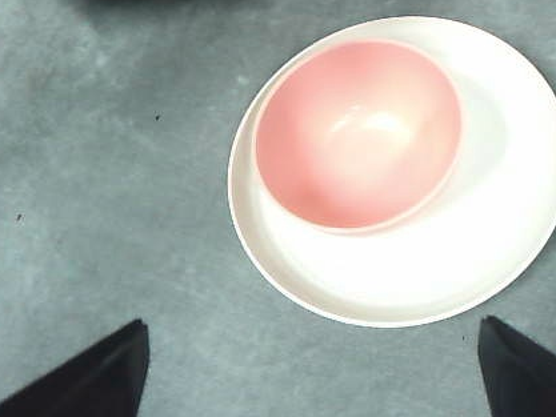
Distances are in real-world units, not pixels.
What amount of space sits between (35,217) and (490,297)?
317 mm

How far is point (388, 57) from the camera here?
0.358m

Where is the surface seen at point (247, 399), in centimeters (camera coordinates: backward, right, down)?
(-35.0, -1.7, 10.9)

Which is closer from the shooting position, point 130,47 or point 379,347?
point 379,347

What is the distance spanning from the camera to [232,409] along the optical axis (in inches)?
13.79

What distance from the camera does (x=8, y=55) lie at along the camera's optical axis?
521mm

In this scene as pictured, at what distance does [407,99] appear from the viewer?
375 mm

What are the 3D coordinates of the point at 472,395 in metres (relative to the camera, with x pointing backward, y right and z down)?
(-0.314, 0.102, 0.098)

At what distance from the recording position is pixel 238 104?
43.3cm

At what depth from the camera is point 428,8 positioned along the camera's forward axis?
16.42 inches

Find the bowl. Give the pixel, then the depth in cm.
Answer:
(356,136), 39.7 cm

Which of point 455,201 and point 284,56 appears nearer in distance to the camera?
point 455,201

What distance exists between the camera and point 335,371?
34.1 centimetres

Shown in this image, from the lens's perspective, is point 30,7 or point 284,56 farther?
point 30,7

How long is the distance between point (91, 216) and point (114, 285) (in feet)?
0.188

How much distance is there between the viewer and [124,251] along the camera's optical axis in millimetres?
413

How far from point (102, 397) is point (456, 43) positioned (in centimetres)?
33.7

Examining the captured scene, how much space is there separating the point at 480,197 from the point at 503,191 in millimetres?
13
